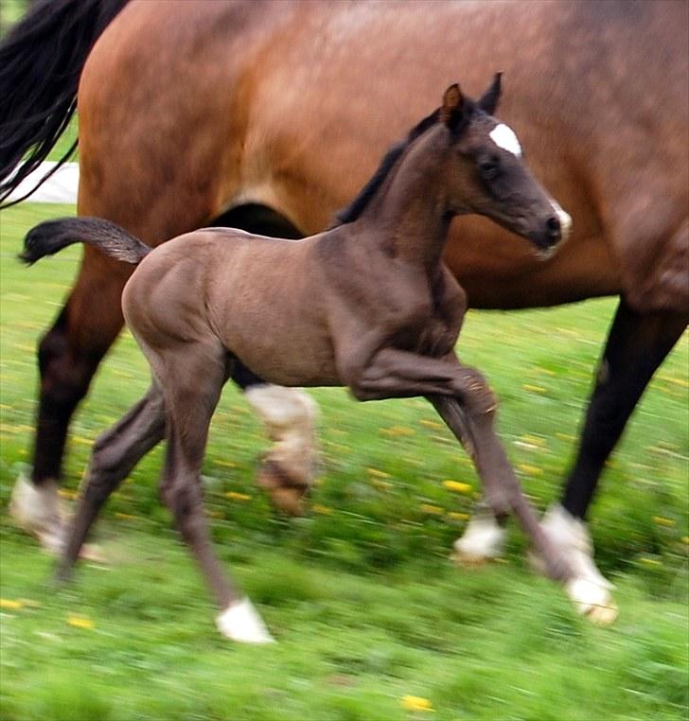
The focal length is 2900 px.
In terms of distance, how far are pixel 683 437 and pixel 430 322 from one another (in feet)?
15.7

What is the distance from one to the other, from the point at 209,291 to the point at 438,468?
330 centimetres

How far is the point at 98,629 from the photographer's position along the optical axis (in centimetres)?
838

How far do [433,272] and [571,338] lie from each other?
9.96 m

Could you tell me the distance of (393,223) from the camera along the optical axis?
8305 millimetres

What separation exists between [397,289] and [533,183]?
20.9 inches

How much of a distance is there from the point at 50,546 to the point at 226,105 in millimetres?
1737

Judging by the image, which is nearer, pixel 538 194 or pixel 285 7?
pixel 538 194

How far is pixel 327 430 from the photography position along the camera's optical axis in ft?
43.2

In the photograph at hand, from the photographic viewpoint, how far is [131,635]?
831cm

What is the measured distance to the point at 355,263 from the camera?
27.3ft

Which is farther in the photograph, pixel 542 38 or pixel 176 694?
pixel 542 38

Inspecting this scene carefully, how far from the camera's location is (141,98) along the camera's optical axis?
10805mm

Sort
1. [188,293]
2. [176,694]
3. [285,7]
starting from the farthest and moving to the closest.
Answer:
[285,7], [188,293], [176,694]

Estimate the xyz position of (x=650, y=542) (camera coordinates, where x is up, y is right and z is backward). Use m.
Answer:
(-0.66, 1.11, -10.51)

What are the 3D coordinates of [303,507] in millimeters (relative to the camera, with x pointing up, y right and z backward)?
(-563, -157, -11102)

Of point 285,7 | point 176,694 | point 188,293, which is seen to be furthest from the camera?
point 285,7

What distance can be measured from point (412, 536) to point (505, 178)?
282 cm

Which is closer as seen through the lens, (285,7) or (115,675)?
(115,675)

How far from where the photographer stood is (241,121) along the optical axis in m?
10.6

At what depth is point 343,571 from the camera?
991 centimetres

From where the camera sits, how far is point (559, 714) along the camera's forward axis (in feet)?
23.1

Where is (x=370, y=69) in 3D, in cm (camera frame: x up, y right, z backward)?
(100, 9, -1000)
